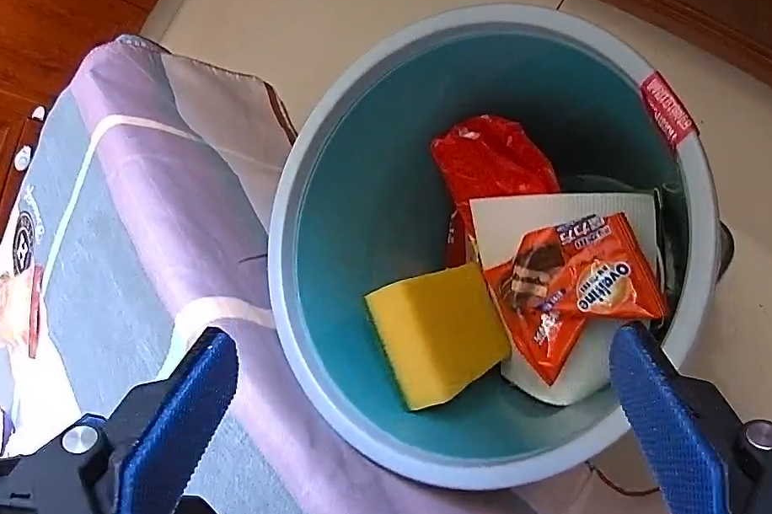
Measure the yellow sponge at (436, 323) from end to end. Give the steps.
Actual size ≈ 6.6 cm
Edges: (418, 276), (463, 389)
Size in pixels = √((463 - 418)² + (389 - 276)²) = 122 px
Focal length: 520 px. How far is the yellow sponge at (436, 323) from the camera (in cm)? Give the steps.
Distance from the camera = focal length × actual size / size in pixels = 520 × 6.6 / 122 = 28.1 cm
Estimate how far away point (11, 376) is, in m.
0.390
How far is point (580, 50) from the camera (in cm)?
22.4
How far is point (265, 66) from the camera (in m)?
0.995
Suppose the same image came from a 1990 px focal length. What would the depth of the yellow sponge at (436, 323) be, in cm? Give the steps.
Distance from the camera = focal length × actual size / size in pixels = 1990 × 6.6 / 122 = 107.7 cm
